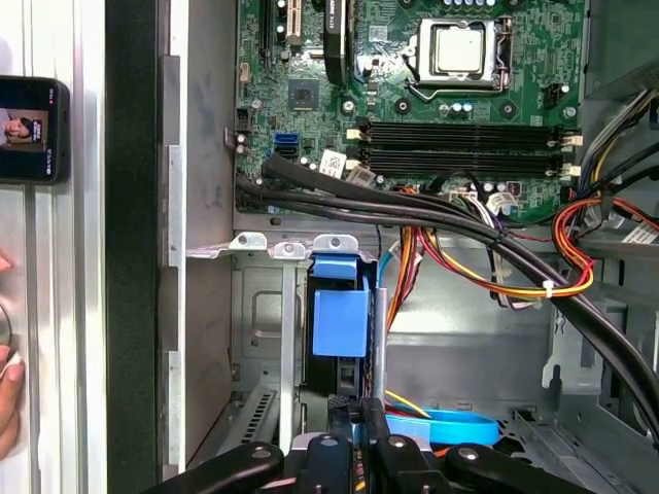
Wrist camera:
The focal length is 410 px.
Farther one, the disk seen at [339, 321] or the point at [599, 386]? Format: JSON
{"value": "point at [599, 386]"}
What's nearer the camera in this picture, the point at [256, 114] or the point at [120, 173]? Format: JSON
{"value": "point at [120, 173]"}
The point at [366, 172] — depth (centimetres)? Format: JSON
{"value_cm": 23.8}
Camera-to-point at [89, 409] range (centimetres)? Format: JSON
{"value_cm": 33.5}
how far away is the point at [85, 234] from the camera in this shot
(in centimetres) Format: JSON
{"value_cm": 32.6}
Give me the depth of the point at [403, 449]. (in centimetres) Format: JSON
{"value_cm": 10.4}
